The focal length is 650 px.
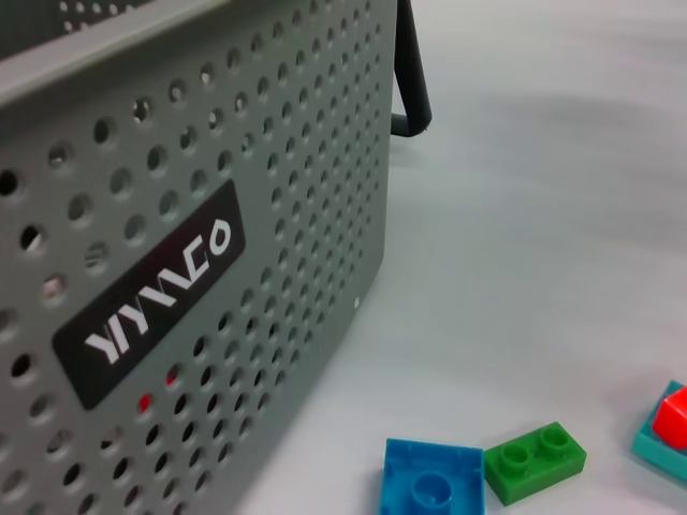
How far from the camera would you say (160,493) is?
0.524 ft

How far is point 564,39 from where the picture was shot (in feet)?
1.849

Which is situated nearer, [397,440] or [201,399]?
[201,399]

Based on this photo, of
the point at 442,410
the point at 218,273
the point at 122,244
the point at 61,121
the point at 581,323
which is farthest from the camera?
the point at 581,323

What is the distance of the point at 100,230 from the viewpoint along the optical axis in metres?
0.120

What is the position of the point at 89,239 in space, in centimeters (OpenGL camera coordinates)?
(-4.4, 0.4, -11.8)

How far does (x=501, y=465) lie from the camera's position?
21.1 centimetres

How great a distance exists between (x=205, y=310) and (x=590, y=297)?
0.648 ft

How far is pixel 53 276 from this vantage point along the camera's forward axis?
113 mm

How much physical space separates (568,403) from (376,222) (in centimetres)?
10.1

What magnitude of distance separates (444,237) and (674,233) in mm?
114

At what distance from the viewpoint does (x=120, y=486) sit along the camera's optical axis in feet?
0.476

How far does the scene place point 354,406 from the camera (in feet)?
0.808

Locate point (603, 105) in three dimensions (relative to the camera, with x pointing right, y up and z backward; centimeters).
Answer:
(18.3, 10.8, -45.3)

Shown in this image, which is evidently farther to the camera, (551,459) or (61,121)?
(551,459)

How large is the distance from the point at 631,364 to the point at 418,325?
0.277ft

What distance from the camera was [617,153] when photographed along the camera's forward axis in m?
0.397

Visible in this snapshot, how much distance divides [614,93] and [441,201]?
19.6 cm

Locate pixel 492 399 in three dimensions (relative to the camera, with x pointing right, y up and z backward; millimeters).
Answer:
(58, -52, -246)

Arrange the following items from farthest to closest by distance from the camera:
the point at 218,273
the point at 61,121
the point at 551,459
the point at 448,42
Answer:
the point at 448,42 > the point at 551,459 > the point at 218,273 > the point at 61,121

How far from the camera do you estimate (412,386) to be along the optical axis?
253 mm

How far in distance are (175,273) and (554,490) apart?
0.147 meters

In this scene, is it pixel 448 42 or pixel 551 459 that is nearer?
pixel 551 459
